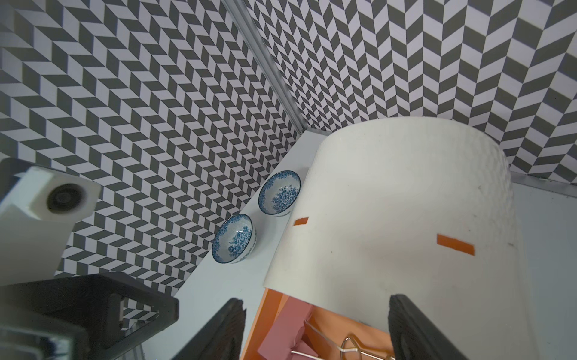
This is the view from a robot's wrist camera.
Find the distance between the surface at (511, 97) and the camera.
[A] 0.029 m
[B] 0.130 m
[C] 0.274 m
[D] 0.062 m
[C]
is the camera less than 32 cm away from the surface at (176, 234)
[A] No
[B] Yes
[A]
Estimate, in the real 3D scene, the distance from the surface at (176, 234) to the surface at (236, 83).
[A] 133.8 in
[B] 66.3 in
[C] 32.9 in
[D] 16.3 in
[D]
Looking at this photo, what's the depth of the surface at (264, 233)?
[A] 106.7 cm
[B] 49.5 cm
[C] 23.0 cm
[B]
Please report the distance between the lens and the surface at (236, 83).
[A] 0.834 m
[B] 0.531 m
[B]
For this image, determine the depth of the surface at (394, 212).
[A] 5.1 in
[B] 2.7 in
[A]
